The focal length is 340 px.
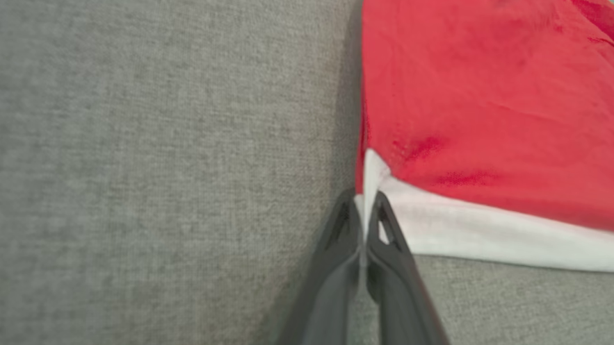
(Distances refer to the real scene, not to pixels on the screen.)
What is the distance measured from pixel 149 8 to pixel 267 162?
0.192ft

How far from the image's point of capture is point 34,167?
80 millimetres

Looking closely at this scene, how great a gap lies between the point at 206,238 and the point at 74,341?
1.24 inches

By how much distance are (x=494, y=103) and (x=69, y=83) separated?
0.495 ft

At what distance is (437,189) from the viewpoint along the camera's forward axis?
11.4 cm

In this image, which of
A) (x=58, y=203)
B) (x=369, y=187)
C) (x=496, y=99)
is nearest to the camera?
(x=58, y=203)

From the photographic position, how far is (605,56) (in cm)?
20.3

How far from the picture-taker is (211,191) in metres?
0.089

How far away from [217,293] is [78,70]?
0.216ft

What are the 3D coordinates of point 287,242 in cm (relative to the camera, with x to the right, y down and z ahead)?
(-0.5, 1.9, 9.0)

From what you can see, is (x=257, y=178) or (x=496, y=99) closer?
(x=257, y=178)

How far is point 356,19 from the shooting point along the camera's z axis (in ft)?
0.452

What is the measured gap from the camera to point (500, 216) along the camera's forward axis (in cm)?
11.4

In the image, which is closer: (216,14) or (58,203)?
(58,203)

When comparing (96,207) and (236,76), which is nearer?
(96,207)

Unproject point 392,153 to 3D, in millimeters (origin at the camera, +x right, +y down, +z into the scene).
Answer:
(28, -6, 111)

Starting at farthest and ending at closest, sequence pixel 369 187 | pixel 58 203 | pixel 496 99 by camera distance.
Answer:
pixel 496 99 > pixel 369 187 > pixel 58 203

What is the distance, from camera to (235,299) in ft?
0.266

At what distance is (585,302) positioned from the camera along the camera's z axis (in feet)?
0.378

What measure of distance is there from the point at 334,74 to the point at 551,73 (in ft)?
0.448

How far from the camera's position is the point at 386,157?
0.359 ft

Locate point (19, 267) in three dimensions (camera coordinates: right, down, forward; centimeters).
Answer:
(-5.7, 1.9, 7.2)

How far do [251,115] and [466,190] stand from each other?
0.256 ft
